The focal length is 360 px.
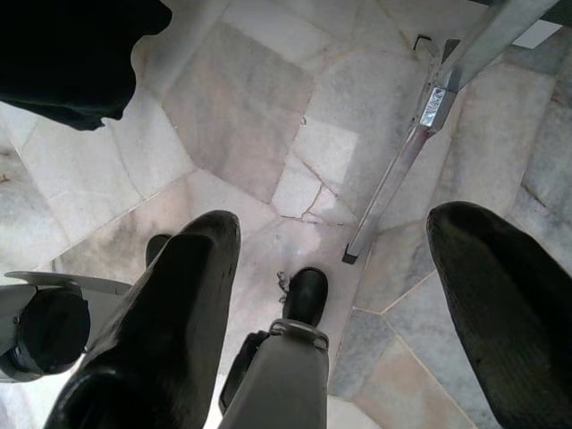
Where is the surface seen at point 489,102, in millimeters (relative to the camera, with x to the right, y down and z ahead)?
(356, -191, 624)

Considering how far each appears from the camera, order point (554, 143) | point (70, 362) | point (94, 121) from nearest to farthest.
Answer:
1. point (70, 362)
2. point (94, 121)
3. point (554, 143)

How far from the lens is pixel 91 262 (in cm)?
72.2

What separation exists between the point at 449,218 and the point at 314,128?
59.3cm

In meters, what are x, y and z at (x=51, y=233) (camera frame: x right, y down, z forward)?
(-0.472, 0.043, 0.735)

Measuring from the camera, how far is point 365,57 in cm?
64.6

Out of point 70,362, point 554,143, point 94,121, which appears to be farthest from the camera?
point 554,143

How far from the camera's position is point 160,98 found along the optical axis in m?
0.698

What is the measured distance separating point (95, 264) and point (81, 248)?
0.043 metres

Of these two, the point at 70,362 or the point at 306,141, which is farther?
the point at 306,141

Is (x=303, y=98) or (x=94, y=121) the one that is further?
(x=303, y=98)

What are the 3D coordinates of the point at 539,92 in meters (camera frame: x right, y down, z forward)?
(0.436, -0.205, 0.614)

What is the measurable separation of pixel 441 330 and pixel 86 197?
0.716 m

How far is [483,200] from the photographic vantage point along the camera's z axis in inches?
24.76

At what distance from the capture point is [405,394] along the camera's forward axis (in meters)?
0.646

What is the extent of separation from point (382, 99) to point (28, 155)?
0.709 metres

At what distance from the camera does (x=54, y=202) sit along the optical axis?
2.402ft

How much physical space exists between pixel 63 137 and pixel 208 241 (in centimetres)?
79.5

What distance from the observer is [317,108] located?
661mm

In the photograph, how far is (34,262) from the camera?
74.3 centimetres

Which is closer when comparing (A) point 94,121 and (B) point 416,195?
(A) point 94,121

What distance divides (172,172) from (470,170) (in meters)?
0.543

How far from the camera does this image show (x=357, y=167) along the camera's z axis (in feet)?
2.140
